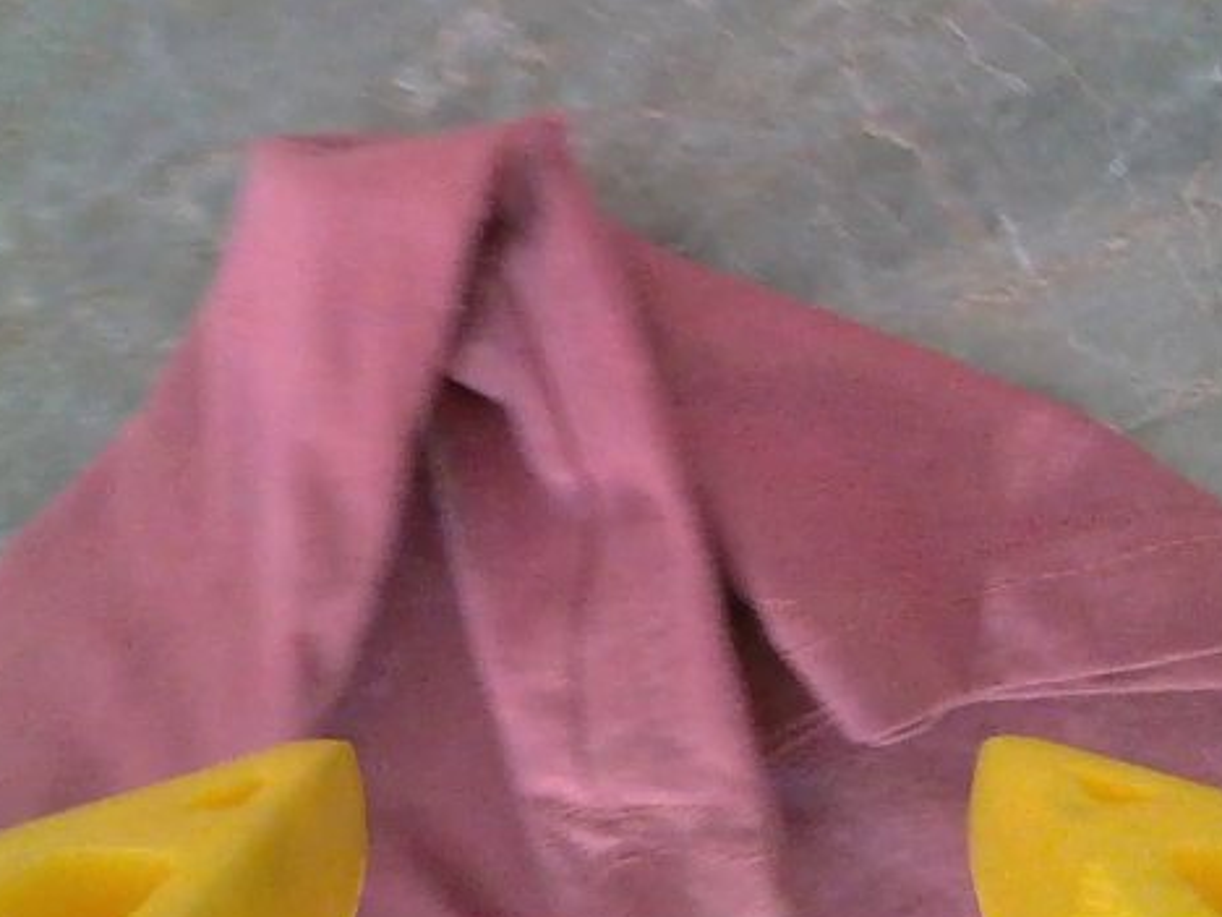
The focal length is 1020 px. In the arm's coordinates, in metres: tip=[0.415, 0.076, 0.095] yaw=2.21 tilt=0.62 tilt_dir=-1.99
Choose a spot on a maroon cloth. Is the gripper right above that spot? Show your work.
Maroon cloth: at (664, 573)
Going straight down, the gripper lands at: (797, 673)
Offset right in the picture ≈ -0.019 m
Offset up in the picture ≈ 0.014 m
Picture right, in the arm's axes = (cos(yaw), sin(yaw)) = (cos(2.21), sin(2.21)) = (-0.597, 0.803)
Picture up, in the arm's axes = (-sin(yaw), cos(yaw)) = (-0.803, -0.597)
Move = offset right × picture right + offset up × picture up = -0.019 × (-0.597, 0.803) + 0.014 × (-0.803, -0.597) = (0.000, -0.024) m
Goal = tip + move = (0.415, 0.076) + (0.000, -0.024) = (0.415, 0.052) m
Length of the move = √(0.000² + (-0.024)²) = 0.024 m
Lined up (within 0.02 m)? 0.024 ≥ 0.02, so no
